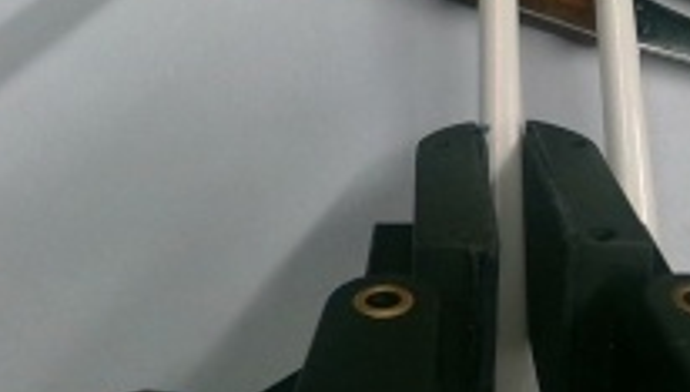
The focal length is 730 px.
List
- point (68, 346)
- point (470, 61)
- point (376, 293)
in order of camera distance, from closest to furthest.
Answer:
1. point (376, 293)
2. point (68, 346)
3. point (470, 61)

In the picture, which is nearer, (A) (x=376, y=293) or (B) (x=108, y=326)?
(A) (x=376, y=293)

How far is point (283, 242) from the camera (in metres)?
0.113

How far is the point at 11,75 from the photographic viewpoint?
0.405 ft

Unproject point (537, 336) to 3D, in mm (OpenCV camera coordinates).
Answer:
(22, 16, 82)

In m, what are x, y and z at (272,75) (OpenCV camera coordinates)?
(-0.012, -0.021, 0.125)

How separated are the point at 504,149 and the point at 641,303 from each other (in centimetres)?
3.4

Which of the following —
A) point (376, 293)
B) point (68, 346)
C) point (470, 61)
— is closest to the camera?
point (376, 293)

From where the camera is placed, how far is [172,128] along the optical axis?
4.73 inches

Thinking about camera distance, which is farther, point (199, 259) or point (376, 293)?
point (199, 259)

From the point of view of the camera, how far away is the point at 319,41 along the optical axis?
0.128 m

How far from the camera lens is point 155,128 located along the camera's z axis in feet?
0.394

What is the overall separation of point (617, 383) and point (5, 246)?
0.286 ft

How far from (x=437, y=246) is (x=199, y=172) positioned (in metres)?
0.055

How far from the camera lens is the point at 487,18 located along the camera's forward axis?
103 millimetres

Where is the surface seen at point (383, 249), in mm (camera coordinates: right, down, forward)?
(5, 6, 84)

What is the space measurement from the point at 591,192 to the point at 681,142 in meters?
0.052

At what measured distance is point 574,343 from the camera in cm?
7.3

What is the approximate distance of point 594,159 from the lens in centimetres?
8.7

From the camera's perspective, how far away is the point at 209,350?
0.350ft
